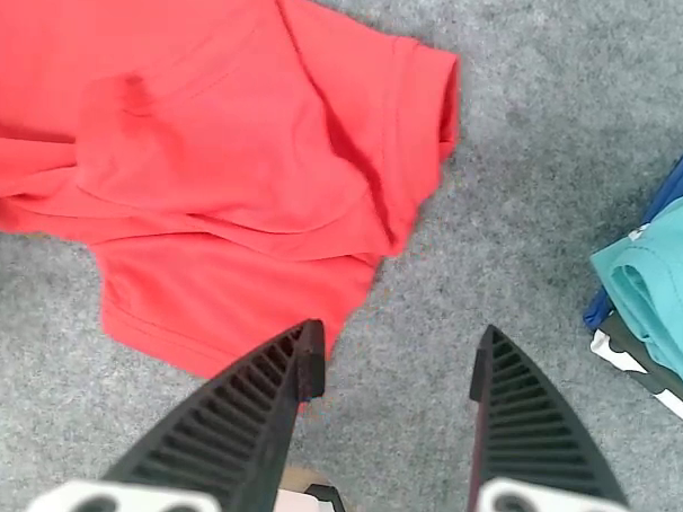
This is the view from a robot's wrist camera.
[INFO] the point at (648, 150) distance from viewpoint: 25.1 centimeters
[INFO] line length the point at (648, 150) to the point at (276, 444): 24.3 centimeters
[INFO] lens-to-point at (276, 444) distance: 9.6 centimeters
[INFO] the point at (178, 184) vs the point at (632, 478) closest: the point at (178, 184)
